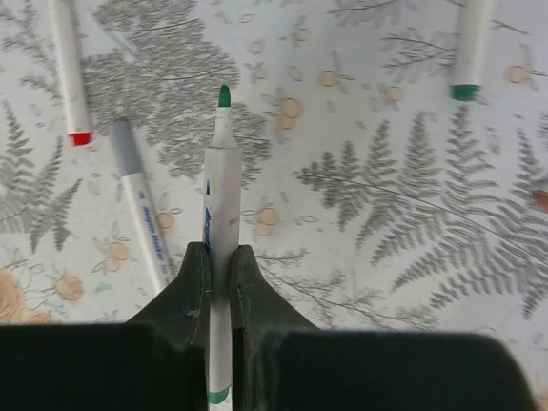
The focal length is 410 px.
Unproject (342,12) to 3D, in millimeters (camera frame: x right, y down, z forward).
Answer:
(34, -97, 212)

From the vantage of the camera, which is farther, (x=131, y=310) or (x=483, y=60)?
(x=131, y=310)

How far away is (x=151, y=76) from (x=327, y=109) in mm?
99

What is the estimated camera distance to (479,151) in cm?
21.8

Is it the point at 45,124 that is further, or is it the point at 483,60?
the point at 45,124

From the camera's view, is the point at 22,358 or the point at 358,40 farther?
the point at 358,40

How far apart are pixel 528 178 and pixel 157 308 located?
0.667ft

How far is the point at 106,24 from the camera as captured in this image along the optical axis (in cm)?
22.2

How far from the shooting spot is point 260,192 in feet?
0.756

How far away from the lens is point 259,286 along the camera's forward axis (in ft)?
0.333

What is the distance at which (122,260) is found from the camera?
0.244 m

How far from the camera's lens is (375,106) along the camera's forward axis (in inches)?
8.60

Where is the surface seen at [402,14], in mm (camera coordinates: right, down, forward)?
(63, -94, 210)

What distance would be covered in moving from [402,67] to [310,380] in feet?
0.686

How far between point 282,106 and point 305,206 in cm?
5.5

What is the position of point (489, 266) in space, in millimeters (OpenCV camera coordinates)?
(111, 32, 227)

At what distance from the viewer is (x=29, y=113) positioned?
23.4 cm

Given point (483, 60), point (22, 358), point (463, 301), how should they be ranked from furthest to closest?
point (463, 301) → point (483, 60) → point (22, 358)

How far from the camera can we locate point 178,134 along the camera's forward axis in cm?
22.9

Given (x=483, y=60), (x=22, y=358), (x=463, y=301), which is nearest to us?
(x=22, y=358)

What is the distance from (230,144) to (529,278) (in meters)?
0.183

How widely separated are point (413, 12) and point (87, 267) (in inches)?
9.11

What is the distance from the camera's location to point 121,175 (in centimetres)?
23.5
